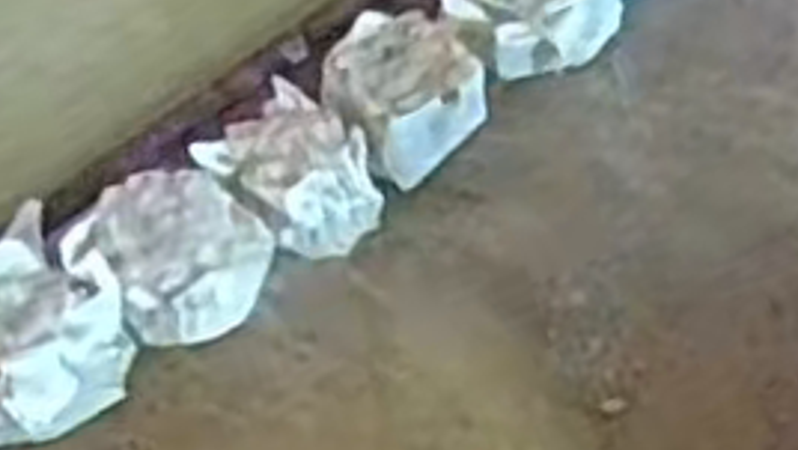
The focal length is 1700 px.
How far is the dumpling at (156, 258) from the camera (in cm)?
34.7
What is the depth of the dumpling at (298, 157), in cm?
36.1
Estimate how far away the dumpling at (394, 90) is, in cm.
37.4
